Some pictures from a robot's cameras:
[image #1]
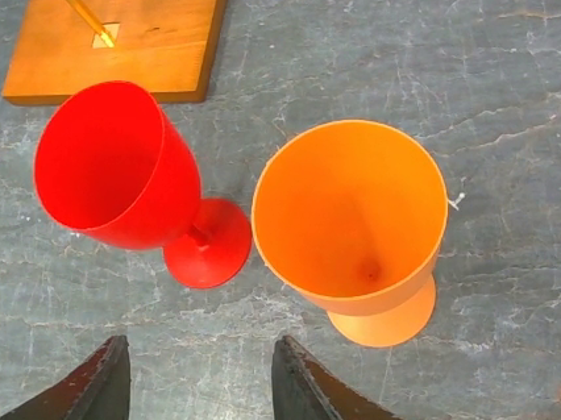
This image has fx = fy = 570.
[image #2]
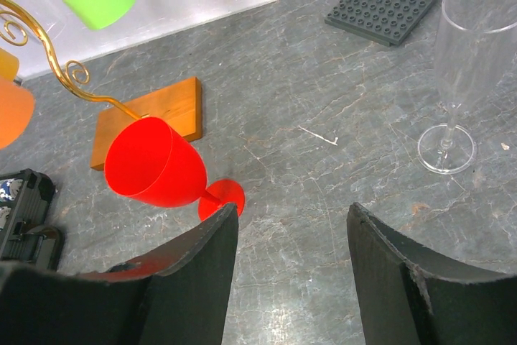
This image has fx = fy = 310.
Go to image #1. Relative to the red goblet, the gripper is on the right.
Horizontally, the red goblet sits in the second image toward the left.
